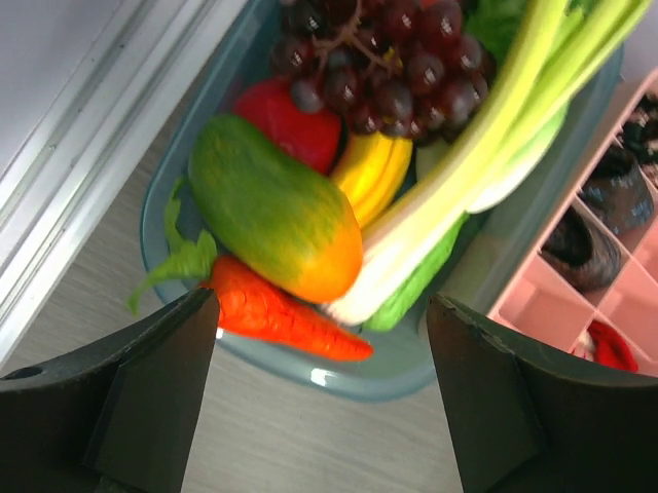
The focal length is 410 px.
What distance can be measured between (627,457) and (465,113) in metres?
0.18

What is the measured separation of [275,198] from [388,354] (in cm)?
17.3

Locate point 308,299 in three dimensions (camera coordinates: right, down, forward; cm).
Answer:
(-1.2, 2.9, 23.6)

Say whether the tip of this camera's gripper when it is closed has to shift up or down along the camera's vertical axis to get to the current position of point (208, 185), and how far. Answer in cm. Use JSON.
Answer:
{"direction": "up", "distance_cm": 5.0}

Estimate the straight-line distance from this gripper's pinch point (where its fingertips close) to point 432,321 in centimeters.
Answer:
4.1

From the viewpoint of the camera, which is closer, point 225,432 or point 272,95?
point 272,95

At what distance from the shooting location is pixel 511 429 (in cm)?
8.1

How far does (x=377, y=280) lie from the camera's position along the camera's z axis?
274 mm

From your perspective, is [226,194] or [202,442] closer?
[226,194]

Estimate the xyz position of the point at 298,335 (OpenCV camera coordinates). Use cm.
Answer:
(-1.9, 5.4, 25.1)

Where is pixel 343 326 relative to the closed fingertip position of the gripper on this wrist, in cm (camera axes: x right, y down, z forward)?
(1.4, 3.8, 14.7)

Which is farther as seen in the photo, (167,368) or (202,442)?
(202,442)

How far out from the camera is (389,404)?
39.0 cm

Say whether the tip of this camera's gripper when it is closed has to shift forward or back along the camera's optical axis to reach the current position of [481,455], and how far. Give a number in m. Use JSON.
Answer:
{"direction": "back", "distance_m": 0.053}

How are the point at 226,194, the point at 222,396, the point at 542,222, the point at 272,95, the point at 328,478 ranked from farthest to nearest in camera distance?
the point at 328,478 > the point at 222,396 > the point at 542,222 > the point at 272,95 > the point at 226,194

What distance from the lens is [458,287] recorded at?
34.1 cm

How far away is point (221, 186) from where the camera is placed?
0.20 metres

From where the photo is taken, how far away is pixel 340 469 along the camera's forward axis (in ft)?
1.27

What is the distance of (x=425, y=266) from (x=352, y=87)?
0.16 metres

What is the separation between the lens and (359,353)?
0.29m

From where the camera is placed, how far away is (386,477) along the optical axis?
40.6cm

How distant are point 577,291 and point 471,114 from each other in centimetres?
21.8

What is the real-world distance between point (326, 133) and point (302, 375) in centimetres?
15.8

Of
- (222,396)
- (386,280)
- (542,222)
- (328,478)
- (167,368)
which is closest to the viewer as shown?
(167,368)

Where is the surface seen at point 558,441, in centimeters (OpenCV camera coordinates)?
(3.7, 3.1, 6.5)

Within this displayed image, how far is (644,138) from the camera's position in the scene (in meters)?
0.33

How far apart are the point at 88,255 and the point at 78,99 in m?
0.11
